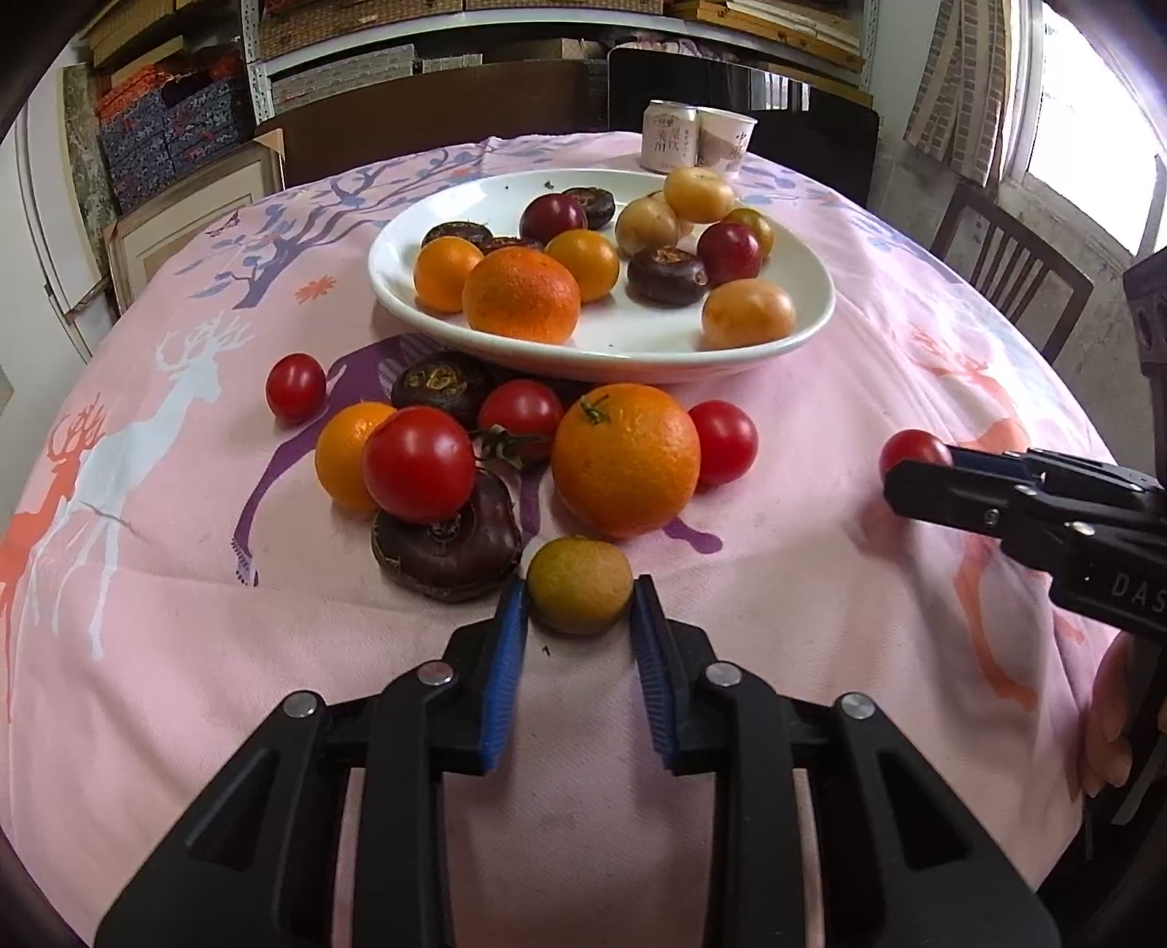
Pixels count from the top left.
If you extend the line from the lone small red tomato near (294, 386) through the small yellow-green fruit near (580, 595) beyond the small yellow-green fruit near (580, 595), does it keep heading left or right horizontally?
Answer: Right.
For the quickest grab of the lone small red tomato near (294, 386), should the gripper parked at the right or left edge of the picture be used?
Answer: Left.
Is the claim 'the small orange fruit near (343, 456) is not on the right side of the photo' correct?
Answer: Yes.
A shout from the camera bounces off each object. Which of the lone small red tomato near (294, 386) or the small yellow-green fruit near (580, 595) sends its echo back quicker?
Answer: The small yellow-green fruit.
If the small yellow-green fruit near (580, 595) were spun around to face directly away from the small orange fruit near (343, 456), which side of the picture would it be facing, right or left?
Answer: Right.
